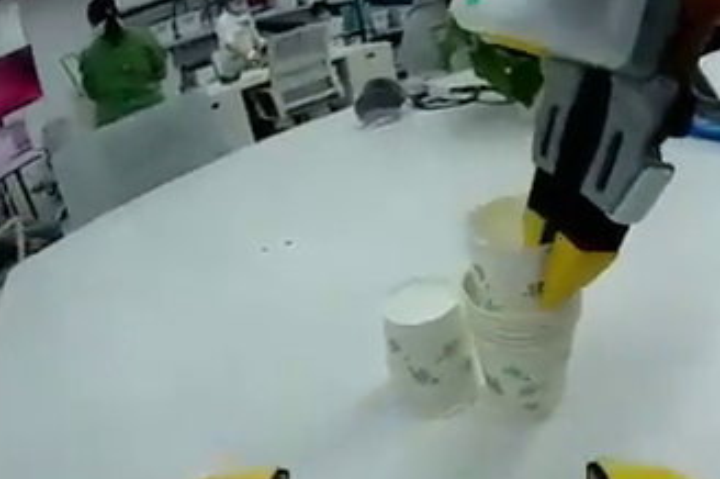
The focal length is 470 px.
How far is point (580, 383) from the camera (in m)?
0.33
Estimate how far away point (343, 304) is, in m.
0.47
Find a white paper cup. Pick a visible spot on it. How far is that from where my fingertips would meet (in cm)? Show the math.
Where the fingertips would meet: at (422, 433), depth ~ 12.4 cm
White paper cup: at (433, 374), depth ~ 30.9 cm
Ahead = object depth - fingertip depth = 30.9 - 12.4 = 18.5 cm
Right of the fingertips ~ 0.4 cm
Down from the fingertips ~ 3.1 cm
Total distance = sqrt(ahead**2 + right**2 + down**2) = sqrt(18.5**2 + 0.4**2 + 3.1**2) = 18.8 cm
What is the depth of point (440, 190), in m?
0.67
